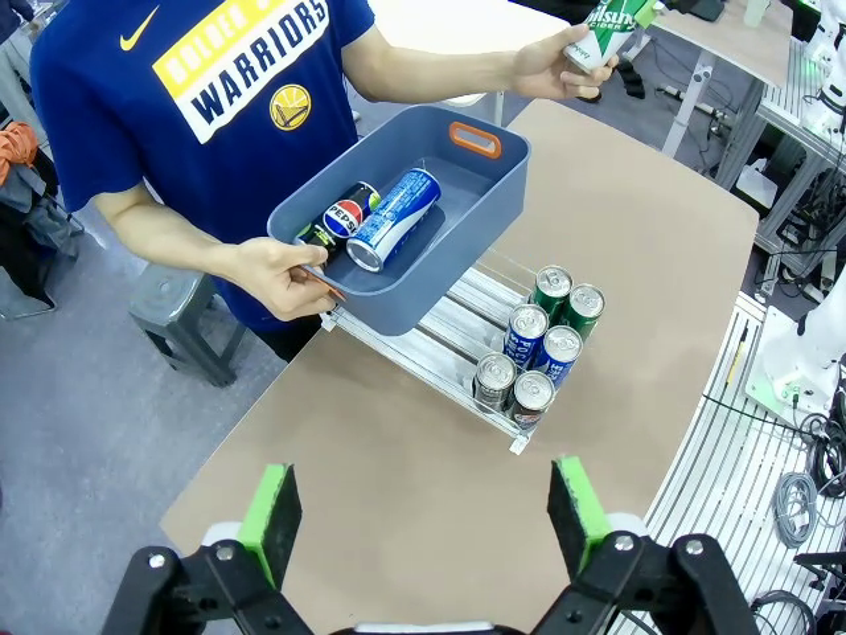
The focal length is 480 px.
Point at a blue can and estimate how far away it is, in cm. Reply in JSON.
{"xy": [398, 218], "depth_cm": 53.0}
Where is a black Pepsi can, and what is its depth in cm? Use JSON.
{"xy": [346, 213], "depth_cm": 53.9}
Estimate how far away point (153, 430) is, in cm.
158.5
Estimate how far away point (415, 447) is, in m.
0.685
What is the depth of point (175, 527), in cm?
63.0
